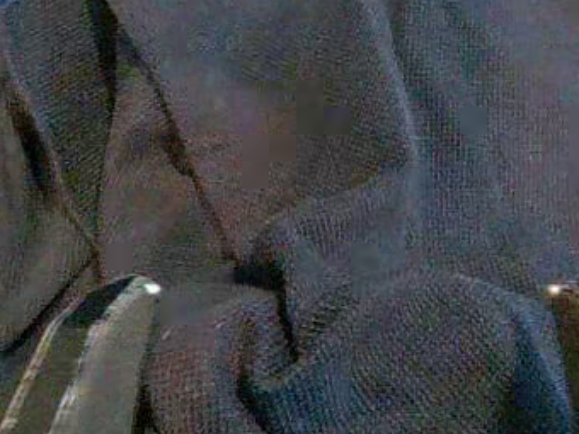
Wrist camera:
* **point [229, 399]-point [11, 262] closer to camera:** Point [229, 399].
* **viewer distance to point [0, 85]:** 14.9 cm.
* **depth reading for point [215, 266]:** 13.0 cm.
* **point [43, 138] observed depth:** 14.6 cm.
